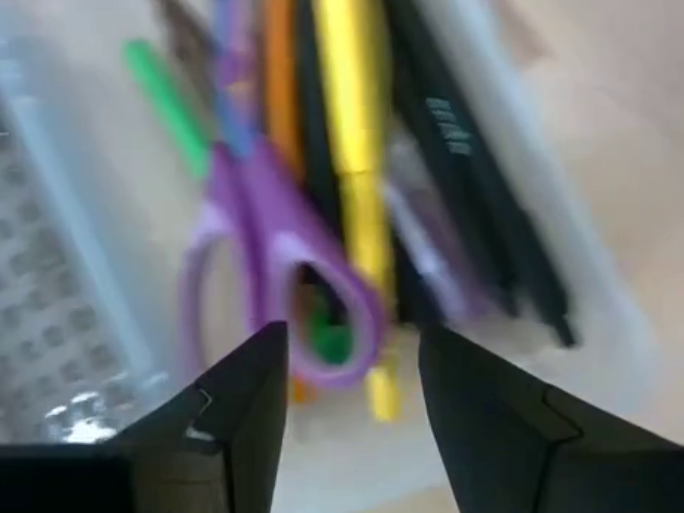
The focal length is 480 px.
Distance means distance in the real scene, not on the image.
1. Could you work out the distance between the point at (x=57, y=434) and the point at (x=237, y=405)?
Estimated: 179 mm.
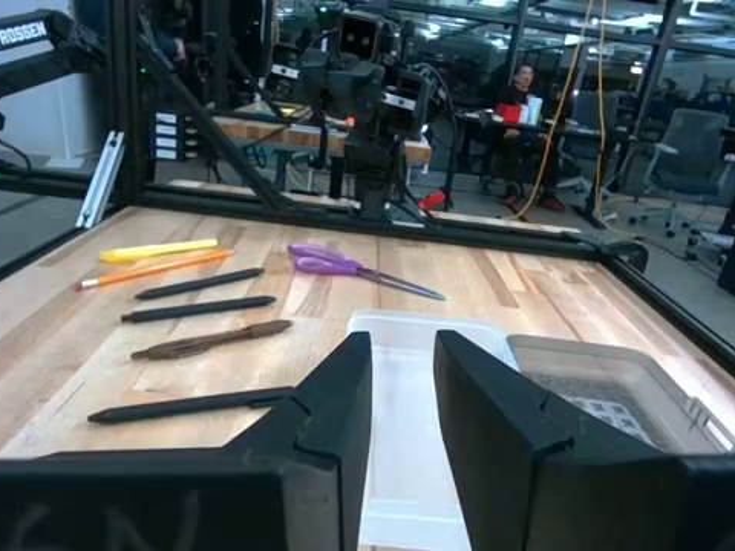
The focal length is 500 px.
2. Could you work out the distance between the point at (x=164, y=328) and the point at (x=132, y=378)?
Estimated: 76 mm.
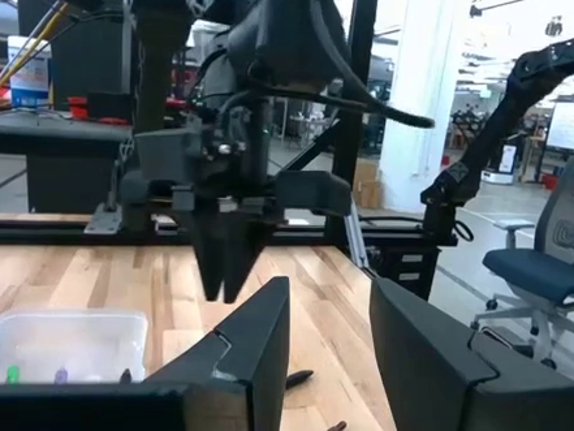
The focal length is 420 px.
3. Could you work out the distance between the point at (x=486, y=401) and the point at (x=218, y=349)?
Estimated: 40 mm.
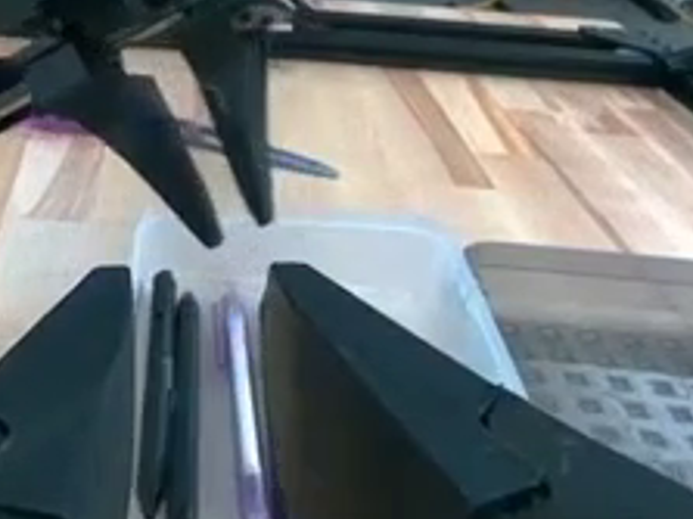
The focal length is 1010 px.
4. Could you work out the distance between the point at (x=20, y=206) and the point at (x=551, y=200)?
Estimated: 281 mm.
